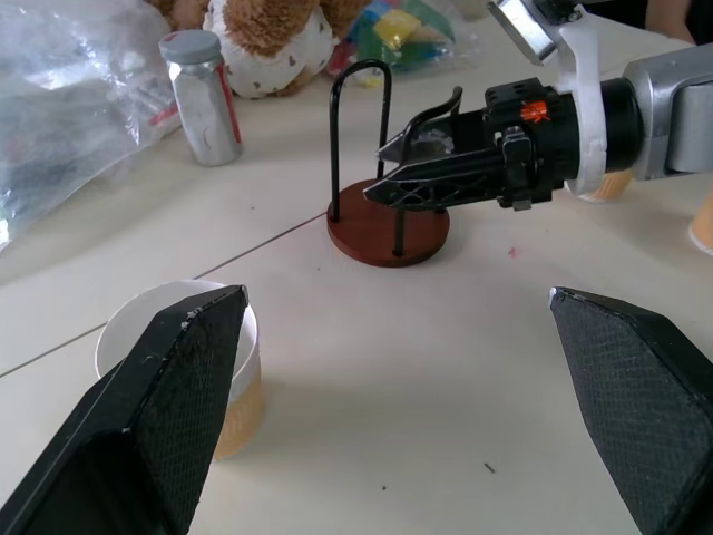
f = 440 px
The small capped bottle at pixel (202, 98) — how wide is it in reality (mm)? Tell me briefly.
The estimated width of the small capped bottle at pixel (202, 98) is 47 mm.
